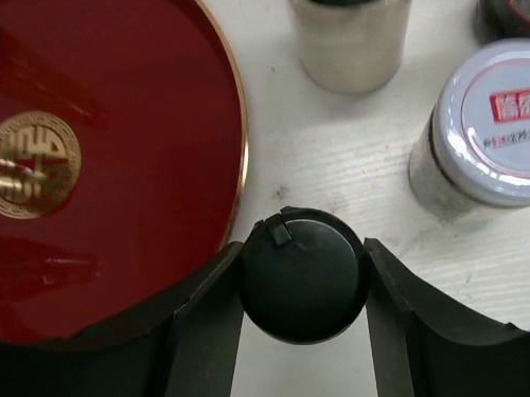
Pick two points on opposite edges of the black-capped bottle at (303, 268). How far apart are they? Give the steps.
Actual span ≈ 4.1 cm
Edges: (303, 209), (303, 344)
Span in pixels = 344 - 209 = 135 px
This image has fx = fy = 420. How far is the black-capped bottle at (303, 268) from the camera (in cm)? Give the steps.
Distance = focal length × actual span / span in pixels = 420 × 4.1 / 135 = 12.8 cm
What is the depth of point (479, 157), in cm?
15.1
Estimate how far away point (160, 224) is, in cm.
25.2
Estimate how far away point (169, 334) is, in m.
0.073
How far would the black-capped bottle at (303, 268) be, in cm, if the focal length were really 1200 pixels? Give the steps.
Distance = focal length × actual span / span in pixels = 1200 × 4.1 / 135 = 36.4 cm
